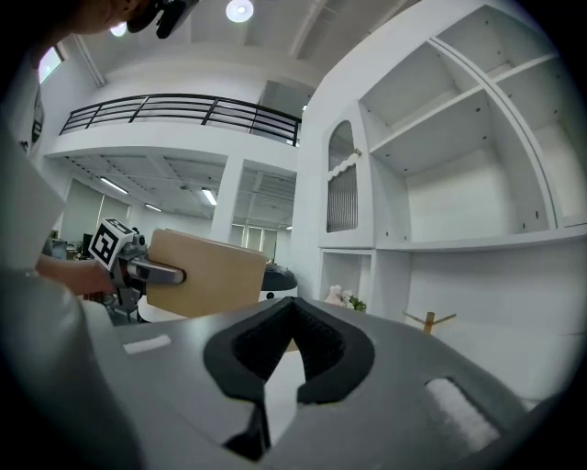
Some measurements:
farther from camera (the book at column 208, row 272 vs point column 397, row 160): Point column 397, row 160.
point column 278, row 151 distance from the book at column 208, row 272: 76.8 in.
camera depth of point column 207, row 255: 8.3 in.
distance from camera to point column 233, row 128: 68.9 in.
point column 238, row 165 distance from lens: 61.6 in.
